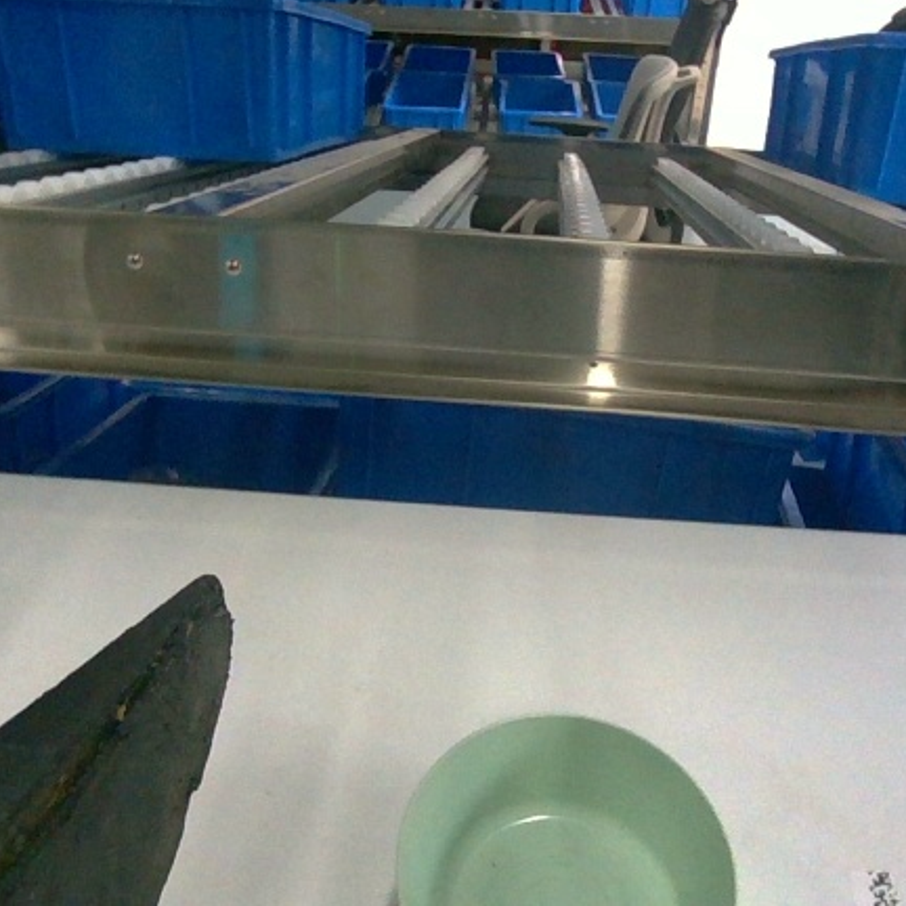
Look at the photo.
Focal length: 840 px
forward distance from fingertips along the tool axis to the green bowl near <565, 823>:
14.0 centimetres
